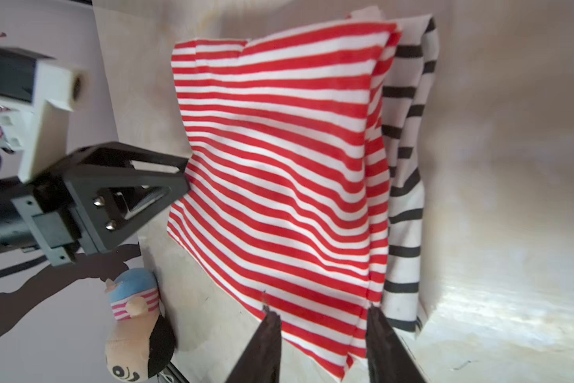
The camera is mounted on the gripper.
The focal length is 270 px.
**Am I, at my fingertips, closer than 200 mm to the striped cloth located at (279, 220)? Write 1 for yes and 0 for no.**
1

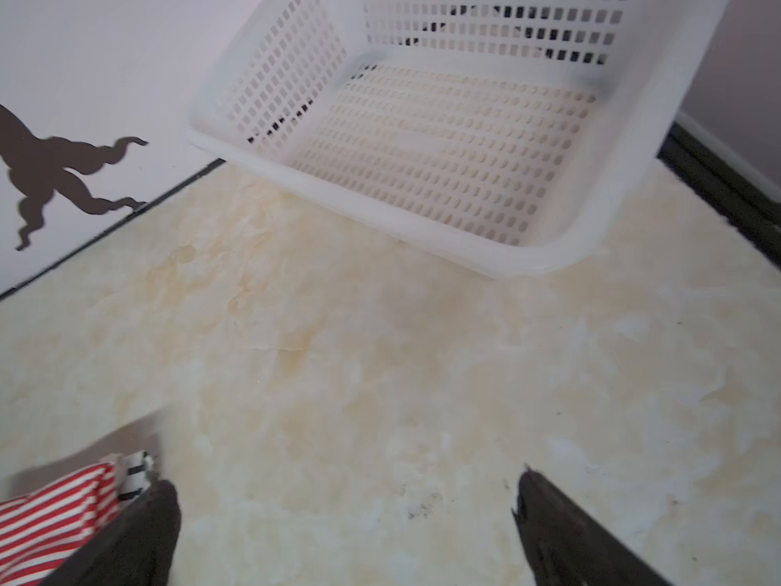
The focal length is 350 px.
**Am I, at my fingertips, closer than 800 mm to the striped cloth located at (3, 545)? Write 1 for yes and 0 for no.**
1

